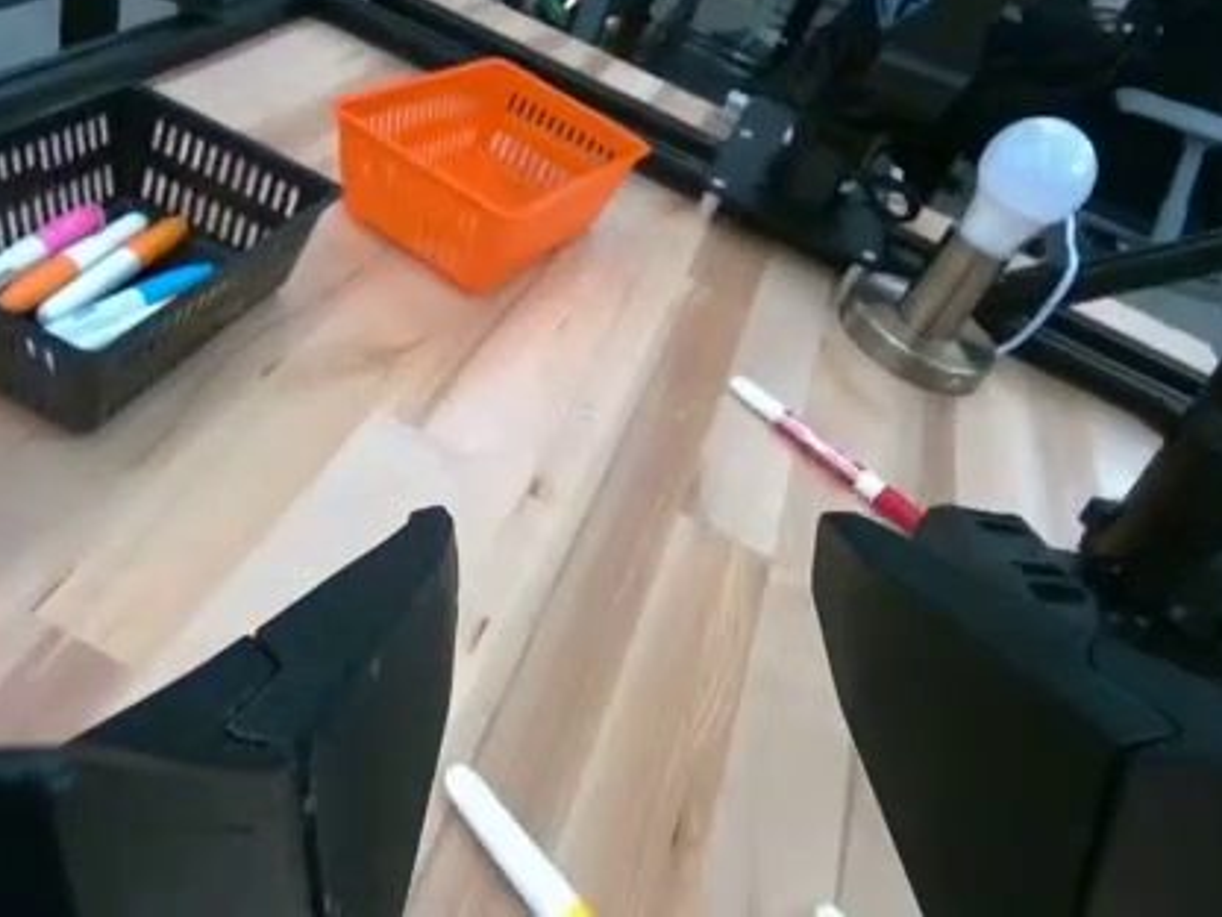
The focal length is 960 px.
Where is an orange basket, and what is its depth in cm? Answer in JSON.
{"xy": [489, 166], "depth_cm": 57.0}
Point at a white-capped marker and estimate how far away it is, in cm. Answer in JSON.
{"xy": [471, 795], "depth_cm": 27.6}
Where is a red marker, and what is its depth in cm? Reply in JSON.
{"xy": [750, 392], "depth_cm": 48.4}
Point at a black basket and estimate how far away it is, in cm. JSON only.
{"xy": [124, 151], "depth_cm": 41.9}
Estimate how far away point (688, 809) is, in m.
0.302
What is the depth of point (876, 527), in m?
0.102
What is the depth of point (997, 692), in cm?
7.2
